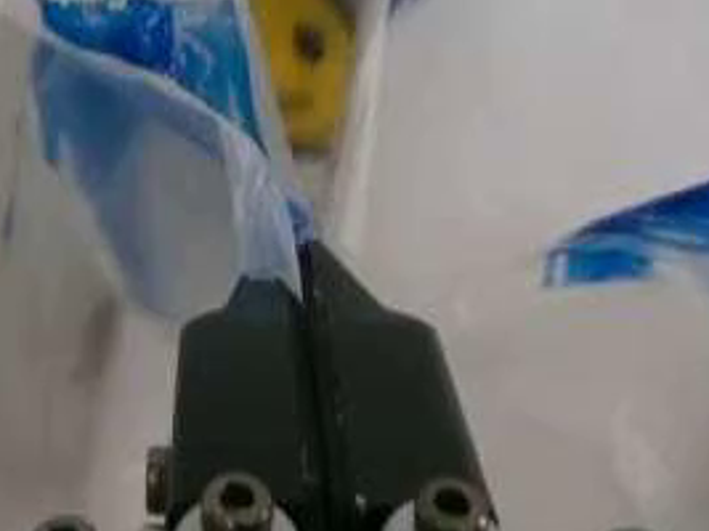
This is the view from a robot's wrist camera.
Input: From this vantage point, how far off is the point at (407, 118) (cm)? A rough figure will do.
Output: 52
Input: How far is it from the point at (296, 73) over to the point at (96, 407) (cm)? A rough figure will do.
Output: 18
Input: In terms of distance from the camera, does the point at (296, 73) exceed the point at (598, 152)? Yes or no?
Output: No.
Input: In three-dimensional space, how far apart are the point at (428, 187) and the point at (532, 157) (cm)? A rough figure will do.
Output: 7
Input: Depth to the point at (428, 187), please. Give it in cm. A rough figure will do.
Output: 55
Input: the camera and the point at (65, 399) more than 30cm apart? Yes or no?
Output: Yes.
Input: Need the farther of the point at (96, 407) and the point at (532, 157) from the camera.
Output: point at (532, 157)
